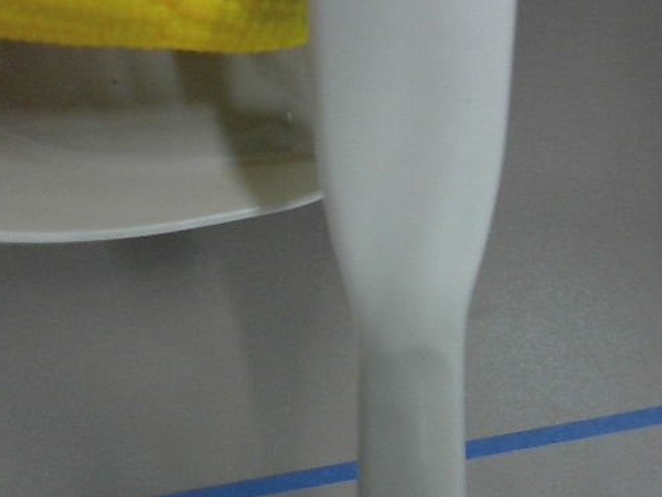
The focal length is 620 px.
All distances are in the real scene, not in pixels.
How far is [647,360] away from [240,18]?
0.232 metres

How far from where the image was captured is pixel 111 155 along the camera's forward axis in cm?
21.2

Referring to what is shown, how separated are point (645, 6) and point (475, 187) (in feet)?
0.473

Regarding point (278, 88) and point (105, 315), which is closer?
point (278, 88)

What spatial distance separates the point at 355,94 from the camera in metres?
0.121

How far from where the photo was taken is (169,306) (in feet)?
0.815

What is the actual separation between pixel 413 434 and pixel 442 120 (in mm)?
63

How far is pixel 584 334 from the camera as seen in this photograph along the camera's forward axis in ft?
0.874

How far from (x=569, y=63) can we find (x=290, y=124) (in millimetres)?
104

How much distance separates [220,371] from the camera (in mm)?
261

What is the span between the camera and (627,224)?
0.814 ft

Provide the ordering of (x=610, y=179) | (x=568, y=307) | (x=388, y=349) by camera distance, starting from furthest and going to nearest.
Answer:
(x=568, y=307) > (x=610, y=179) > (x=388, y=349)

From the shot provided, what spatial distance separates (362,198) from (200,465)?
19.7 cm

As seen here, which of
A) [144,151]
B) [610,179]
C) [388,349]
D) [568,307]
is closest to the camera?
[388,349]

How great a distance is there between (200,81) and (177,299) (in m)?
0.086

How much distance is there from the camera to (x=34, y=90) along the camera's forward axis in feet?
0.683

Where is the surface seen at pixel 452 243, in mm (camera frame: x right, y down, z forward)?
(24, -1, 124)

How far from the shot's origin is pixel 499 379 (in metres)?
0.272

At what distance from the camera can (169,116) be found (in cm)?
21.5

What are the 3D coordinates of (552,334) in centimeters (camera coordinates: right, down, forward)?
(9.5, 3.7, 26.5)

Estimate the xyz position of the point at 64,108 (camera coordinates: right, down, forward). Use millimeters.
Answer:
(-89, -47, 211)

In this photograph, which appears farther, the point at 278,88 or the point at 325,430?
the point at 325,430

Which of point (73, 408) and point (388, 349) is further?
point (73, 408)
